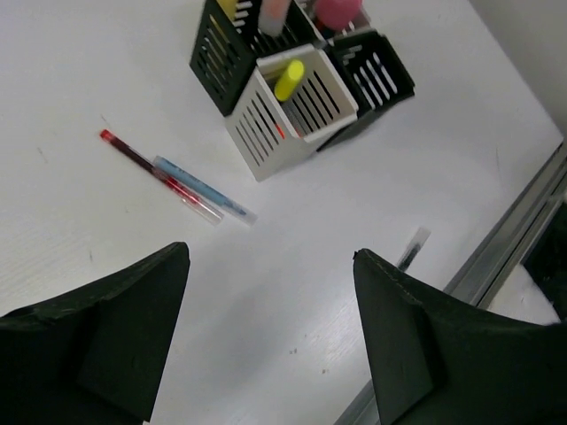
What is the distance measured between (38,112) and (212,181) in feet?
0.56

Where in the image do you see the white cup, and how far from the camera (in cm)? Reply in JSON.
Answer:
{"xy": [292, 110], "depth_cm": 40.6}

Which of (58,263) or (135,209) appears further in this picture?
(135,209)

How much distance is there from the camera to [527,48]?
0.70m

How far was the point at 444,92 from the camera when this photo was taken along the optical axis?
57.4cm

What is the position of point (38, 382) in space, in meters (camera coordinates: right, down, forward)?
(-0.044, 0.030, 0.062)

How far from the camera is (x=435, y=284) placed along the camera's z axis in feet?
1.49

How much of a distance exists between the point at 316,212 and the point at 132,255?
0.668 ft

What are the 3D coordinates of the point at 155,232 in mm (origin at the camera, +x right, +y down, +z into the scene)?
(-122, 16, 331)

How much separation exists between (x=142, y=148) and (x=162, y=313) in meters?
0.27

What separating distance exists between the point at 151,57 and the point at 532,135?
672 millimetres

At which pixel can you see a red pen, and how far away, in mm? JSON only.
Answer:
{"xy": [148, 166], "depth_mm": 341}

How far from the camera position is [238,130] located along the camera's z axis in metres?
0.37

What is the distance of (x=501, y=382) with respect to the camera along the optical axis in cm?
5.3

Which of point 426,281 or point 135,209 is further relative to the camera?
point 426,281

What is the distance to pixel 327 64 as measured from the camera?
33.5 centimetres

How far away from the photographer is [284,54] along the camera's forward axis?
0.32m

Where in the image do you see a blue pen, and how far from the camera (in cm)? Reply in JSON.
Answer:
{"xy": [205, 189], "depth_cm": 35.6}

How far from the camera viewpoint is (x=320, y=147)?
0.43 metres

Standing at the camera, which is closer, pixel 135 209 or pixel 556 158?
pixel 135 209
